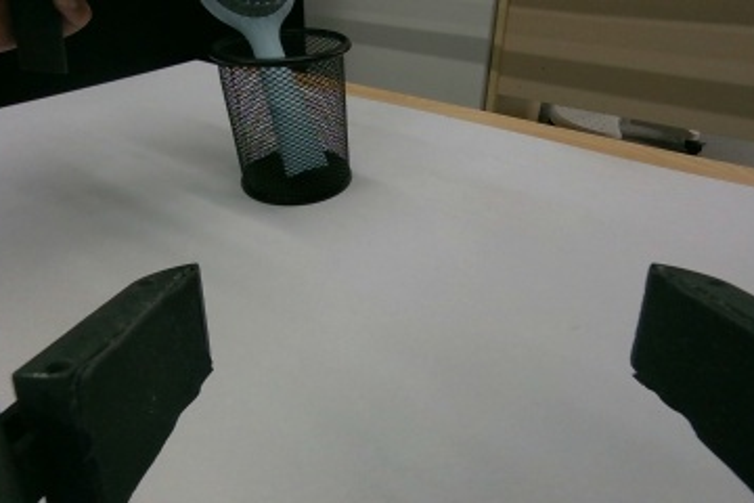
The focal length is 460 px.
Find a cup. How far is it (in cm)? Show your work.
Position in the image: (285, 116)
Edges: (280, 59), (283, 204)
Span in the image = √((283 - 280)² + (204 - 59)²) = 145 px
Physical span ≈ 9.5 cm
Depth = focal length × physical span / span in the image = 460 × 9.5 / 145 = 30.1 cm
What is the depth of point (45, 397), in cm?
5.5
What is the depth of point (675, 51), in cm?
115.8
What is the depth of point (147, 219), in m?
0.30
